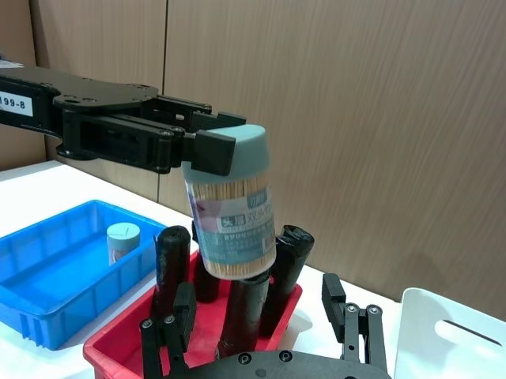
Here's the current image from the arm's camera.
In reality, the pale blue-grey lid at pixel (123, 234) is 4.7 cm wide.
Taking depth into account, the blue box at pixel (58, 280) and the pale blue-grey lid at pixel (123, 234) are 12.4 cm apart.
